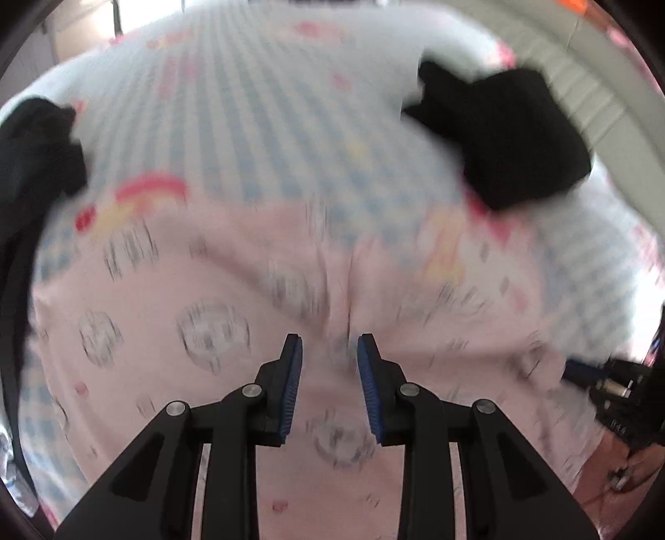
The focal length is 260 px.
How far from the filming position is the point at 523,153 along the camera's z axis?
22.6 centimetres

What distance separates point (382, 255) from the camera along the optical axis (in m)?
0.196

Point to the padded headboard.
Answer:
(582,75)

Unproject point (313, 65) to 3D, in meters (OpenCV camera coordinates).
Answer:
(-0.024, -0.356, 0.321)

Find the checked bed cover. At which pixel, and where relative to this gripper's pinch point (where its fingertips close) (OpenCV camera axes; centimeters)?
(270, 104), offset (-6.8, -24.1, 12.1)

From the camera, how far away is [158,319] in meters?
0.142

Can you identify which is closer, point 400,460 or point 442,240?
point 400,460

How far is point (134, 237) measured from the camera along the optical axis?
160mm

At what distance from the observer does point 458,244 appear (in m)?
0.220

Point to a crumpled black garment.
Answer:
[38,154]

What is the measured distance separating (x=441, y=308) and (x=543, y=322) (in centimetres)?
15.3

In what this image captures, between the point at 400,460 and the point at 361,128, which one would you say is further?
the point at 361,128

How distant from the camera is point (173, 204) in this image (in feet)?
0.585

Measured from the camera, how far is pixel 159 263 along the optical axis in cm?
15.7

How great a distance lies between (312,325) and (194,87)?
0.360 meters

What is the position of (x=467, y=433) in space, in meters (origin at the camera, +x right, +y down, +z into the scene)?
(0.046, 0.052, 0.064)

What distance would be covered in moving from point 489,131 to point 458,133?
44 mm

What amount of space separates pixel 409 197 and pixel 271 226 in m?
0.133

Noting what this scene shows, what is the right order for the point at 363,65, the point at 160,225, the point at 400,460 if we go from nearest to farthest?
the point at 400,460
the point at 160,225
the point at 363,65

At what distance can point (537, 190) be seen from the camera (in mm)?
255

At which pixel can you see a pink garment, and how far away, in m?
(208, 332), 0.147 m
